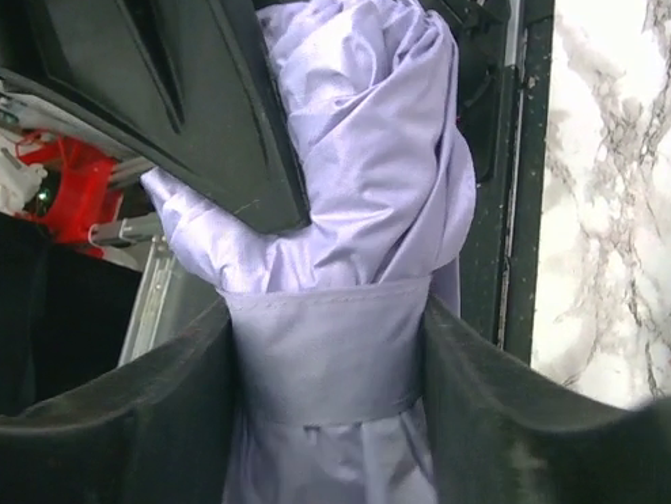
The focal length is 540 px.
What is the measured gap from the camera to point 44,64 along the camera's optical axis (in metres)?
0.131

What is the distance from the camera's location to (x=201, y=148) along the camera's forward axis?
0.409 feet

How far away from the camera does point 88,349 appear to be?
94.5 cm

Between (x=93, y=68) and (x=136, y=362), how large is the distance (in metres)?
0.074

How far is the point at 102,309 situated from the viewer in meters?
0.983

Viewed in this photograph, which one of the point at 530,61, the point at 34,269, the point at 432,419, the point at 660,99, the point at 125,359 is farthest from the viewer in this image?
the point at 34,269

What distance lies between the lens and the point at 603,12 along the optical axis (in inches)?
16.29

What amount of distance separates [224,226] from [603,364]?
0.304 m

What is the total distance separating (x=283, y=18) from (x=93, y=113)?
0.050 meters

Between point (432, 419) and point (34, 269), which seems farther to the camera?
point (34, 269)

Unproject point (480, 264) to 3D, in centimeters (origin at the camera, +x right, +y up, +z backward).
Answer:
(11.7, -1.0, -42.7)

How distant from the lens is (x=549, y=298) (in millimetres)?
379

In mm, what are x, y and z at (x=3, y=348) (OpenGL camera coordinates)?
(-505, -146, -828)

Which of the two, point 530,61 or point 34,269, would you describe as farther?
point 34,269

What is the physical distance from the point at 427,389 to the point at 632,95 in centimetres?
35.9

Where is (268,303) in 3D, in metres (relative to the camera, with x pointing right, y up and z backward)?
(-0.014, -0.011, -0.116)

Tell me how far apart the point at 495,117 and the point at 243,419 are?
39.4cm

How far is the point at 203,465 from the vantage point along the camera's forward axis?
0.099m

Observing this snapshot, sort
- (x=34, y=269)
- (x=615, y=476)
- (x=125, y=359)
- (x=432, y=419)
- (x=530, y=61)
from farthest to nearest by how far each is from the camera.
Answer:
1. (x=34, y=269)
2. (x=125, y=359)
3. (x=530, y=61)
4. (x=432, y=419)
5. (x=615, y=476)

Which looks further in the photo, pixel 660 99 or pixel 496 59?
pixel 496 59

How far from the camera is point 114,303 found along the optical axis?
1.002m

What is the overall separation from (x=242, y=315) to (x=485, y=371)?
5.6cm

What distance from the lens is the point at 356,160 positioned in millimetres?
115
